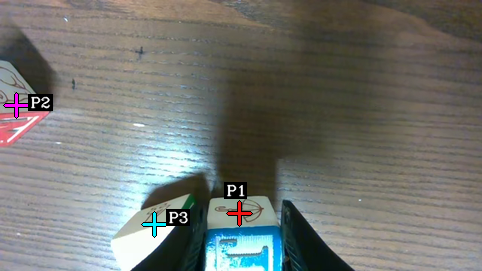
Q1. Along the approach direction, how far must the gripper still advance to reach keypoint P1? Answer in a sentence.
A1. I'd say 0.6 centimetres.

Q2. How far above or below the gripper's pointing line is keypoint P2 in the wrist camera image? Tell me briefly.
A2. Estimate: 3.9 centimetres up.

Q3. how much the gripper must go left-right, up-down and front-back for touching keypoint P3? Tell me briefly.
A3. Looks like 3.6 centimetres left, 0.8 centimetres down and 0.7 centimetres forward.

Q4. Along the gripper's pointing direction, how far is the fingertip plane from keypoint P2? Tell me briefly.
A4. Looks like 2.9 centimetres.

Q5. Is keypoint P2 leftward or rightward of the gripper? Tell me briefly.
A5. Left.

